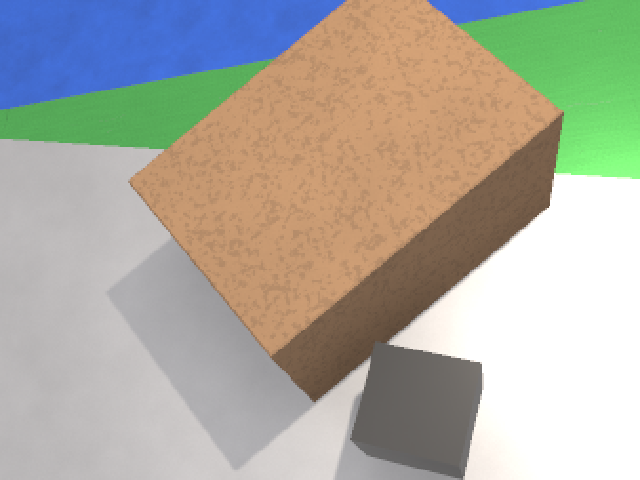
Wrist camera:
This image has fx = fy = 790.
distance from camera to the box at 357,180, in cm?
Depth: 30.5 centimetres.

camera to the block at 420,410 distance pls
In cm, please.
30.3 centimetres.

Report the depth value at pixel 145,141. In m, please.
About 0.433 metres from the camera.

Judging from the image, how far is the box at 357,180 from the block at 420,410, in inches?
About 3.6 inches.

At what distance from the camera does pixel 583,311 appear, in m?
Its depth is about 0.348 metres.

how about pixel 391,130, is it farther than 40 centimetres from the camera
nope

